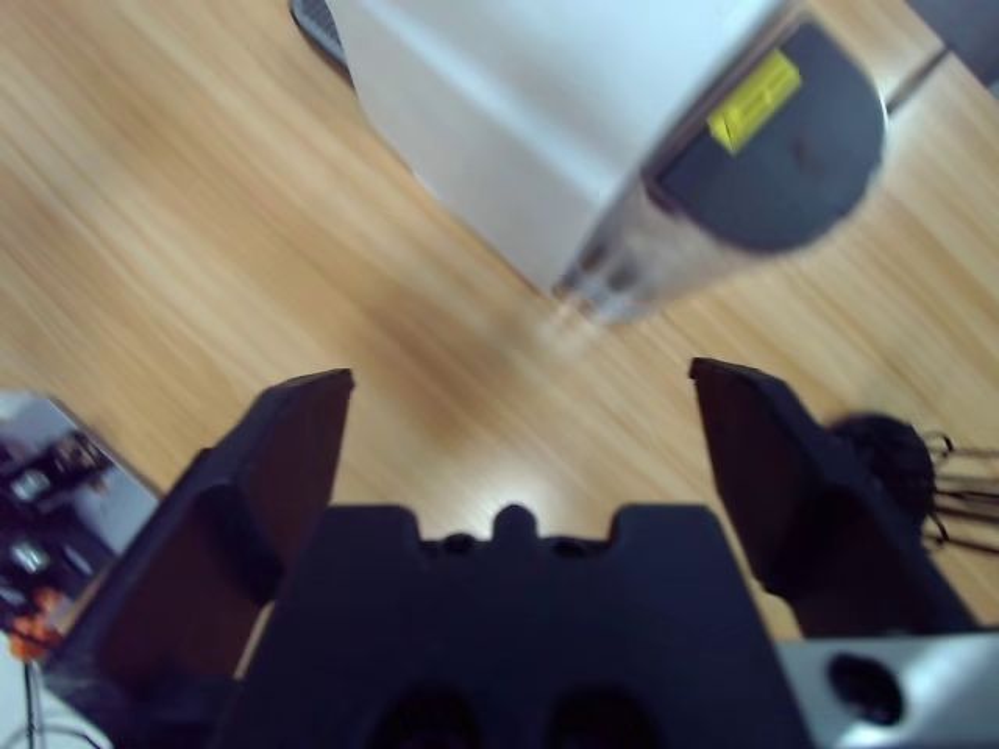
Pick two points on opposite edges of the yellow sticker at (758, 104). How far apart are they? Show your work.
Physical size: about 1.6 cm
Opposite edges: (738, 85), (770, 116)
Apparent size = sqrt((770 - 738)^2 + (116 - 85)^2) = 45 px
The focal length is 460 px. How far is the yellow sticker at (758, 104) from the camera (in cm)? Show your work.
Depth = focal length * physical size / apparent size = 460 * 1.6 / 45 = 16.4 cm
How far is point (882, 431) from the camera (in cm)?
34.7
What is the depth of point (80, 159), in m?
0.300
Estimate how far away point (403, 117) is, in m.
0.266
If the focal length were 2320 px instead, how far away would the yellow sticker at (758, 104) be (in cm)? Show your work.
Depth = focal length * physical size / apparent size = 2320 * 1.6 / 45 = 82.5 cm
